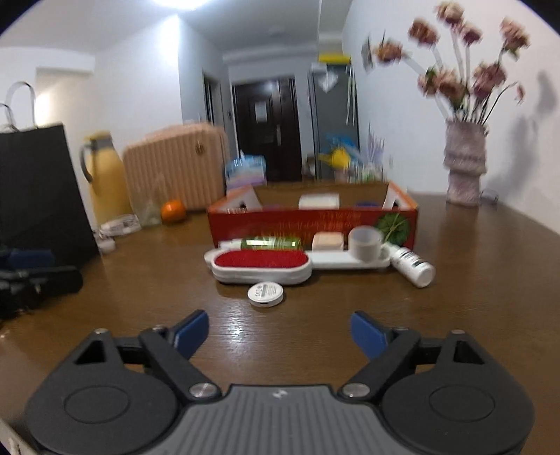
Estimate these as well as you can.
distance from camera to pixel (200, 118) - 2.97 metres
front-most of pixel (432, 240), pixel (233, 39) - Pixel (432, 240)
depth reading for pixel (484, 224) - 0.46 metres
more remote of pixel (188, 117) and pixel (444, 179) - Pixel (188, 117)
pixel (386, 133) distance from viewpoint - 1.84 metres
